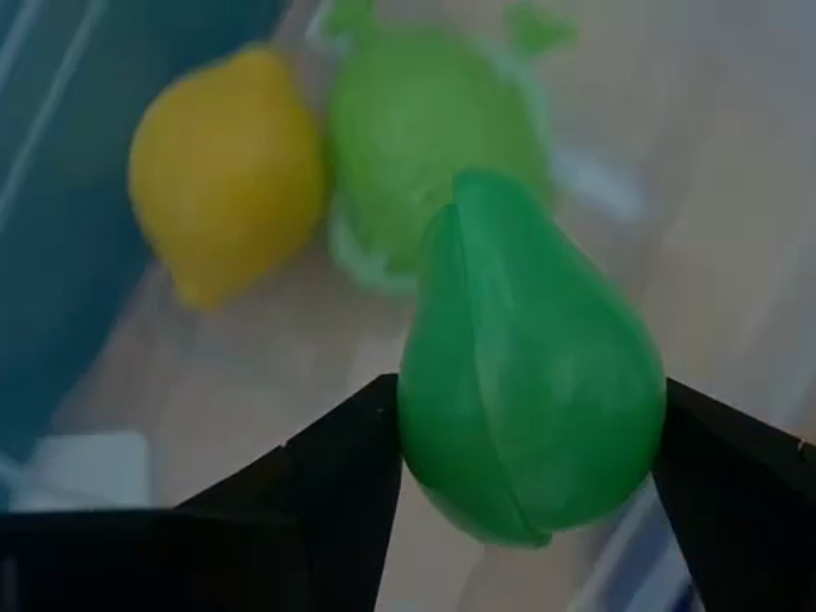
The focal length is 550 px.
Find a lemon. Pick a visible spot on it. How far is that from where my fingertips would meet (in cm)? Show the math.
Where the fingertips would meet: pixel (525, 407), depth ≈ 11.0 cm
Lemon: pixel (226, 167), depth ≈ 11.7 cm
Ahead = object depth - fingertip depth = 11.7 - 11.0 = 0.7 cm
Right of the fingertips ≈ -6.3 cm
Down from the fingertips ≈ -5.0 cm
Total distance = √(ahead² + right² + down²) = √(0.7² + (-6.3)² + (-5.0)²) = 8.1 cm
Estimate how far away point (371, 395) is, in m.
0.10
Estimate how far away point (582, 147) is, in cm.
17.2
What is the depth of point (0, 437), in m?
0.15
